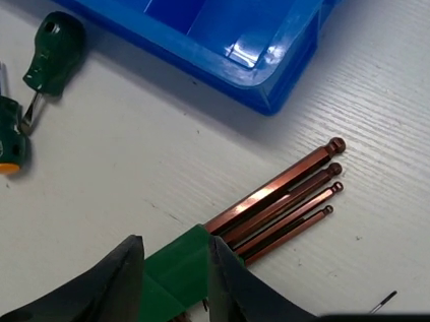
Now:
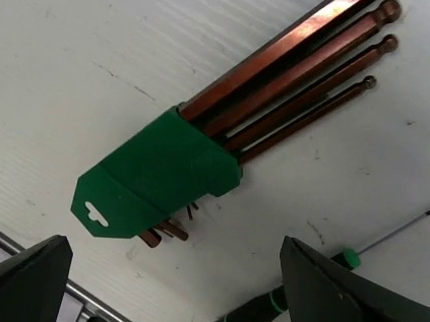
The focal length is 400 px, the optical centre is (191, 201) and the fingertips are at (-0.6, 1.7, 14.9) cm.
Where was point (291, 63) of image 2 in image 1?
[278, 197]
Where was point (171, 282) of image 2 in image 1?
out of view
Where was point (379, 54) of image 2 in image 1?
[333, 192]
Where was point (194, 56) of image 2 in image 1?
[214, 194]
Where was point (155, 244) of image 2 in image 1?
out of view
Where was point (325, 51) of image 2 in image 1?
[300, 190]
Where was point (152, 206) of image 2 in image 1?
[175, 298]
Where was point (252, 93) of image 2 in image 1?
[253, 216]
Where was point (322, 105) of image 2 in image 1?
[299, 224]
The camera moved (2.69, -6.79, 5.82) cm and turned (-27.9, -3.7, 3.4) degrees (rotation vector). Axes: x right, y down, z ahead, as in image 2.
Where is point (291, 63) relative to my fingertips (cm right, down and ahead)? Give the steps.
In image 1: (278, 197)
Lens distortion: small
With the camera's turn undone = (278, 197) rotated by (27.9, 3.7, -3.4) degrees = (314, -25)
Shift in y = -25 − 63 = -88 px
Pixels from centre = -25 − 201 = -226 px
Depth = (focal length × move down − pixels from centre × move ahead) ÷ shift = (400 × (-6.79) − (-226) × 5.82) ÷ (-88) = (-2716 − (-1315.32)) ÷ (-88) = -1400.68 ÷ (-88) = 15.9 cm
Right of the camera = (x − centre x) × depth ÷ focal length = (291 − 191) × 15.9 ÷ 400 = 4.0 cm
Down from the camera = (y − centre y) × depth ÷ focal length = (63 − 201) × 15.9 ÷ 400 = -5.5 cm
From the fingertips = (right, down, depth) − fingertips = (4.0, -5.5, 15.9) − (-0.6, 1.7, 14.9) = (4.6, -7.2, 1.0) cm
Would closing now pinch that exact spot? no
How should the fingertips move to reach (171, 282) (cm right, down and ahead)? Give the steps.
In image 1: out of view, so can't triangulate
Depth by eye ≈ 25.4 cm
Right of the camera = (x − centre x) × depth ÷ focal length = (171 − 191) × 25.4 ÷ 400 = -1.3 cm
Down from the camera = (y − centre y) × depth ÷ focal length = (282 − 201) × 25.4 ÷ 400 = 5.1 cm
From the fingertips = (right, down, depth) − fingertips = (-1.3, 5.1, 25.4) − (-0.6, 1.7, 14.9) = (-0.7, 3.4, 10.5) cm
Would closing now pinch that exact spot? no
